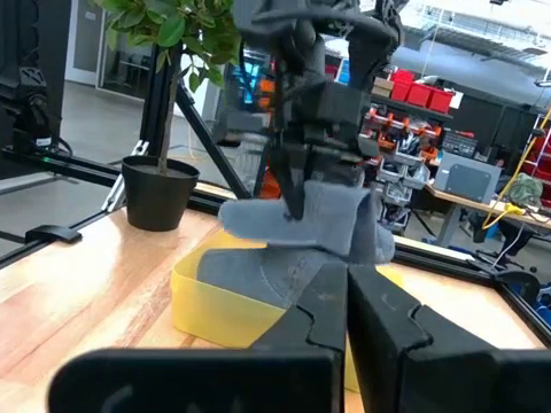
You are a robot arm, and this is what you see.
Q1. What is the true 3D distance from pixel [344, 329] to pixel [431, 326]?
[A] 3.2 cm [B] 1.5 cm
A1. [B]

Q2. Which of pixel [323, 18] and pixel [344, 329] is the camera farther from?
[A] pixel [323, 18] [B] pixel [344, 329]
A2. [A]

Q3. please estimate depth for pixel [431, 326]
[A] 3.3 cm [B] 6.2 cm
A3. [B]

Q4. What's farther from the viewpoint: pixel [241, 121] or pixel [32, 162]?
[A] pixel [241, 121] [B] pixel [32, 162]
A4. [B]

Q5. how far away is pixel [43, 343] from the camera in this shot
[A] 33.4 cm [B] 73.0 cm [C] 15.3 cm
A5. [A]

Q6. Need depth of pixel [86, 37] from the camera.
[A] 979.4 cm [B] 449.4 cm
A6. [B]

